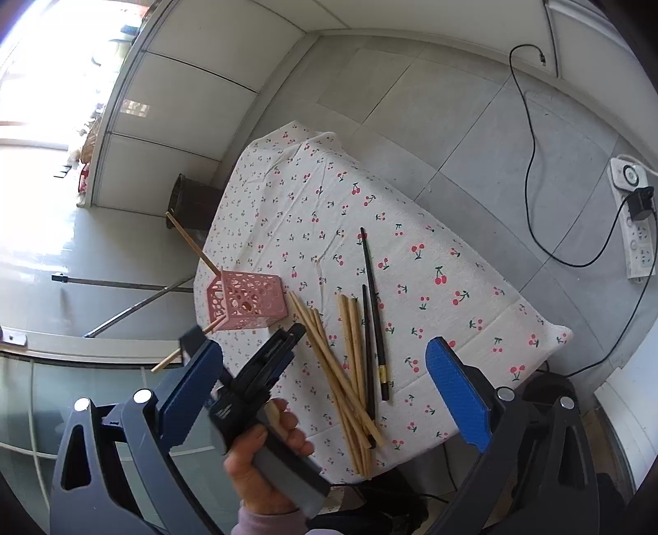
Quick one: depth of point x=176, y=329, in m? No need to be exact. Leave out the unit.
0.79

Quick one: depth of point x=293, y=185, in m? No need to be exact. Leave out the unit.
0.40

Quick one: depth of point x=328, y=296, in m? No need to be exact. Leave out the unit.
0.33

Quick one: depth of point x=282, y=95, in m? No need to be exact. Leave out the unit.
1.00

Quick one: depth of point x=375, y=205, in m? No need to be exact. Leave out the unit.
0.29

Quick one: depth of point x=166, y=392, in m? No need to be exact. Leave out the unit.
0.07

